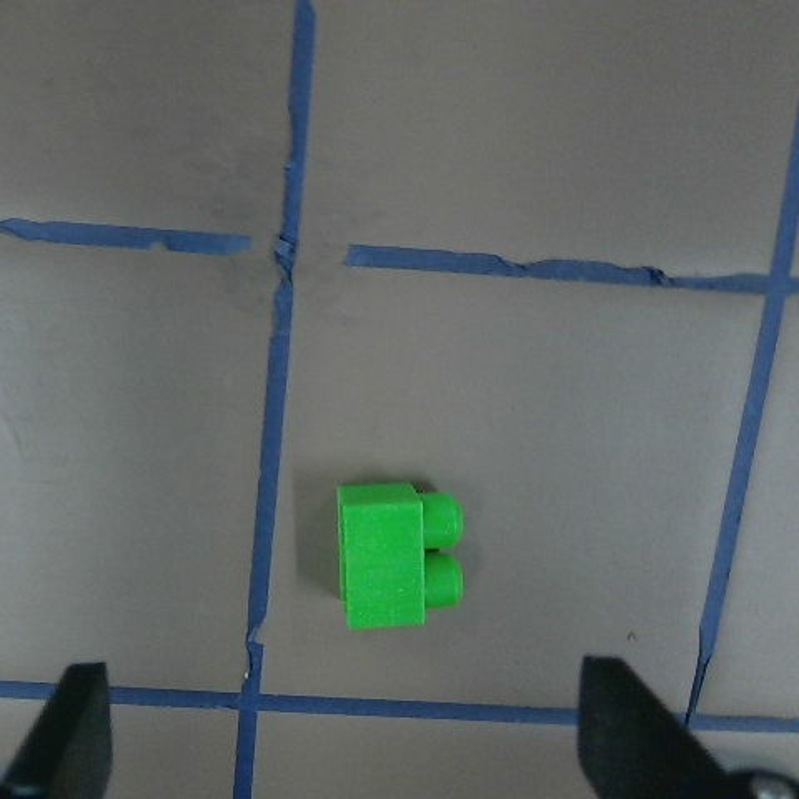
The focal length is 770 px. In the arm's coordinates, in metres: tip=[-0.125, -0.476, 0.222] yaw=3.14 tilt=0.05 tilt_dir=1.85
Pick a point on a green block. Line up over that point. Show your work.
Green block: at (392, 525)
Going straight down, the gripper lands at: (302, 452)
Gap right in the picture ~ 0.040 m
Gap up in the picture ~ -0.030 m
Picture right, in the arm's axes = (cos(yaw), sin(yaw)) = (cos(3.14), sin(3.14)) = (-1.000, 0.002)
Picture up, in the arm's axes = (-sin(yaw), cos(yaw)) = (-0.002, -1.000)
Move = gap right * picture right + gap up * picture up = 0.040 * (-1.000, 0.002) + (-0.030) * (-0.002, -1.000) = (-0.040, 0.030) m
New position = tip + move = (-0.125, -0.476) + (-0.040, 0.030) = (-0.165, -0.446) m
Length of the move = sqrt((-0.040)**2 + 0.030**2) = 0.050 m
Lined up before the move (within 0.02 m)? 0.050 >= 0.02, so no
